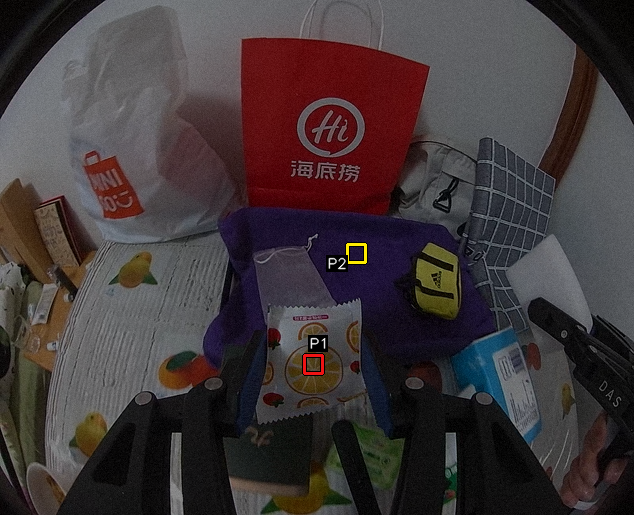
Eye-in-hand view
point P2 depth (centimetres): 34.8
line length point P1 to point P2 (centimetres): 25.4
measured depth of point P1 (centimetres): 11.4
